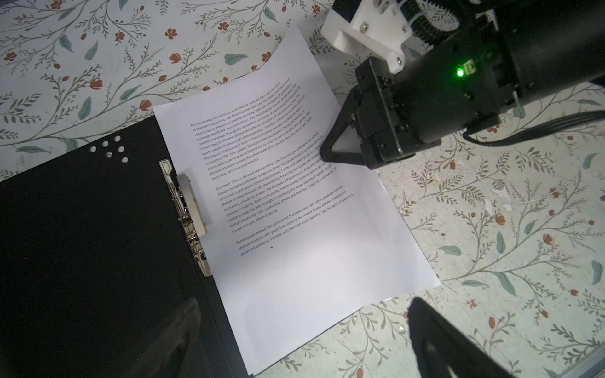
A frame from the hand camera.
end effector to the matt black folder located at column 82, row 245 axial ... 12.6 cm
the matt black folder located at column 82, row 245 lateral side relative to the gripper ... left
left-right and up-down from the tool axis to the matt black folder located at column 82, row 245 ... left: 24.3 cm / down: 7.0 cm
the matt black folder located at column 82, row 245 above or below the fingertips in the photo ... above
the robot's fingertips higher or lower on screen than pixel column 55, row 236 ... lower
